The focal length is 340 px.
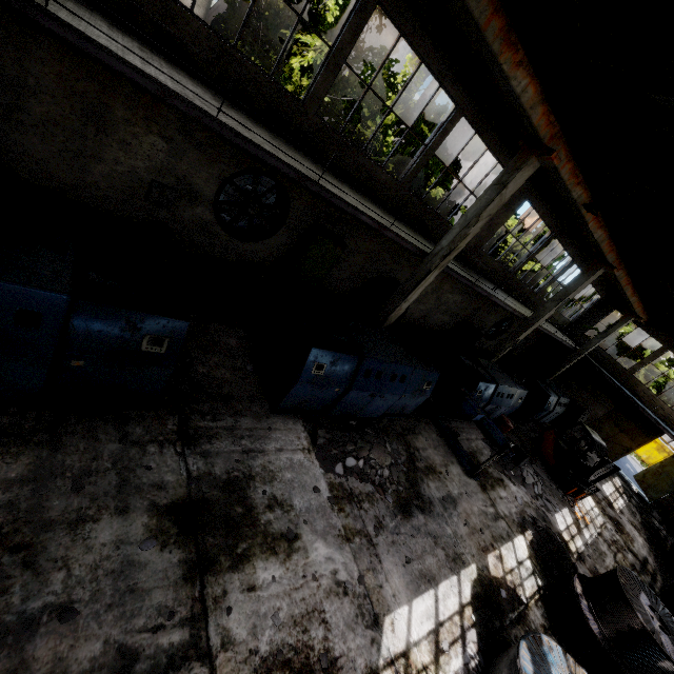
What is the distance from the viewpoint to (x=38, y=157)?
722cm

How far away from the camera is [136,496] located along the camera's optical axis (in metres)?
4.73

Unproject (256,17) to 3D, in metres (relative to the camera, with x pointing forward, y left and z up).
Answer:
(12.35, 2.95, 11.71)

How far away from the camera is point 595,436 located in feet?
47.9

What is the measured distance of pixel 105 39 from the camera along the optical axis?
500 cm

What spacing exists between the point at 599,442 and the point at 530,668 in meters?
12.0

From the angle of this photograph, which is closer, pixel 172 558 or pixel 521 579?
pixel 172 558

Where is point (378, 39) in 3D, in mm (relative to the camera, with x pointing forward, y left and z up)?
(64250, -7931, 56721)

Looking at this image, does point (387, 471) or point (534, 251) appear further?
point (534, 251)

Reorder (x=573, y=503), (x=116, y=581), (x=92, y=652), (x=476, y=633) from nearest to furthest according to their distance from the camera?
(x=92, y=652)
(x=116, y=581)
(x=476, y=633)
(x=573, y=503)

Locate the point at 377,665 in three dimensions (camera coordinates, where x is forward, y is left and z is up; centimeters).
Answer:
(507, -61, -494)

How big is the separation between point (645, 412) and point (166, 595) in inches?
1062

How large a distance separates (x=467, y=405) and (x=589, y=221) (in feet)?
25.7

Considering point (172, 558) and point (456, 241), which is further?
point (456, 241)

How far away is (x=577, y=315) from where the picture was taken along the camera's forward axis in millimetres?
25703

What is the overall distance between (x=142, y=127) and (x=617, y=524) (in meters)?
23.2

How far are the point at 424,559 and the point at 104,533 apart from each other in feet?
19.6

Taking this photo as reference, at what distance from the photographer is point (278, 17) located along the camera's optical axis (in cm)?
1135

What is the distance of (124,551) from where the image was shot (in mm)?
4230

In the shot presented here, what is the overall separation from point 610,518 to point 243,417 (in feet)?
59.5

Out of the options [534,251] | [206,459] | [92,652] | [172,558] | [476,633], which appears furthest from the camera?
[534,251]

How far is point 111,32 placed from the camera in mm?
5559

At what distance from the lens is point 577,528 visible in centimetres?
1267
